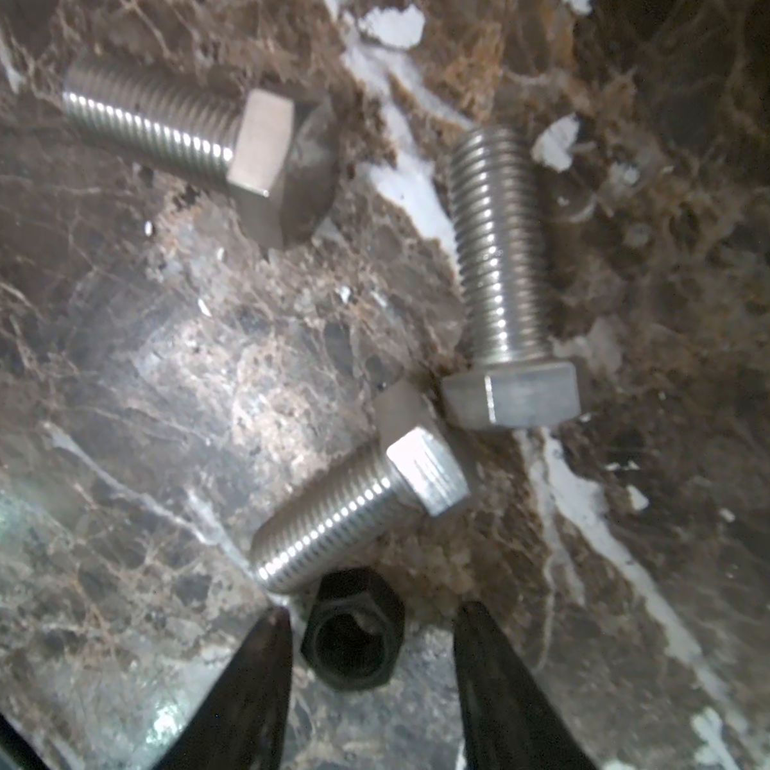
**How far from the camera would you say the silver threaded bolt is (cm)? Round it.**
8

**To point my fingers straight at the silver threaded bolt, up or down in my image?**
up

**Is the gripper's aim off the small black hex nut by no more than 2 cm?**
Yes.

